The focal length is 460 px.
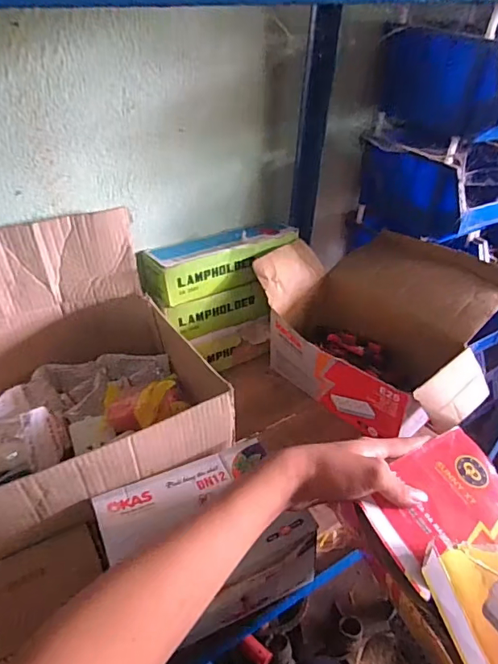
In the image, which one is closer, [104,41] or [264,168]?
[104,41]

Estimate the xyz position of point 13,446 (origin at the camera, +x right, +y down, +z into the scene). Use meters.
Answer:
(-0.271, 0.134, 0.536)

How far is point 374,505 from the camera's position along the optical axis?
40.1 cm

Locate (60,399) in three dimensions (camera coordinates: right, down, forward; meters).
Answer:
(-0.262, 0.096, 0.652)

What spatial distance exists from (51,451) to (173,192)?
403mm

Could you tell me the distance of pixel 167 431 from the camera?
498 millimetres

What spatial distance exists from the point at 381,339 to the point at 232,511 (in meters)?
0.481

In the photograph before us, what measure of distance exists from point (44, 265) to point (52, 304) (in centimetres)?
5.8

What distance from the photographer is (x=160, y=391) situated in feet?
1.966

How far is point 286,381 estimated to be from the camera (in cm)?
77.2

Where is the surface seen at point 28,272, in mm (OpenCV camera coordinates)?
(-292, -76, 641)

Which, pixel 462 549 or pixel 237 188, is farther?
pixel 237 188

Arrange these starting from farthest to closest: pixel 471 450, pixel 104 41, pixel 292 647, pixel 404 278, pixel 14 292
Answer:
pixel 292 647 > pixel 404 278 > pixel 14 292 > pixel 104 41 > pixel 471 450

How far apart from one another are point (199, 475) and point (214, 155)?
47.3 cm

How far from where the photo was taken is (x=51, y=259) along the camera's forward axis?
2.115 ft

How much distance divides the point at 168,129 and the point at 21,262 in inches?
10.51

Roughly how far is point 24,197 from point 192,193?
0.763ft

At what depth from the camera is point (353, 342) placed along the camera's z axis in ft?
2.518

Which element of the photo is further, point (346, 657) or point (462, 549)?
point (346, 657)

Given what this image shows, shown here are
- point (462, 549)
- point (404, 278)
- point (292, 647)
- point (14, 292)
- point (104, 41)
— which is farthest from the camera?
point (292, 647)

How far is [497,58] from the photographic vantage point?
60.8 centimetres

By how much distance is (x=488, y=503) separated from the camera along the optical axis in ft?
1.401

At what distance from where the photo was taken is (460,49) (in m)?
0.655
